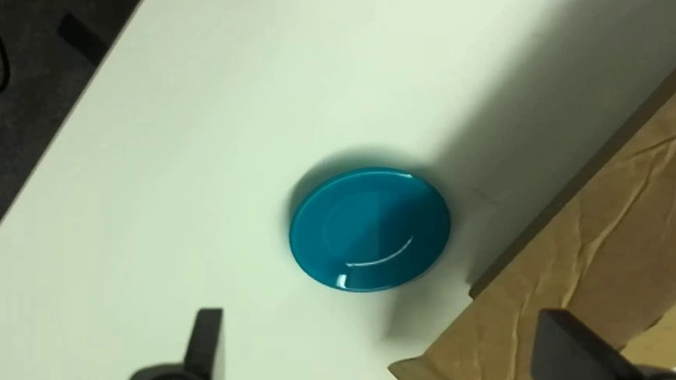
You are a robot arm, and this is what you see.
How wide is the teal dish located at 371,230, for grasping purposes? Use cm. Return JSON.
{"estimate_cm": 10.2}
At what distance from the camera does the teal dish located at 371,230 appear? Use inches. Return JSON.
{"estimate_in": 14.5}
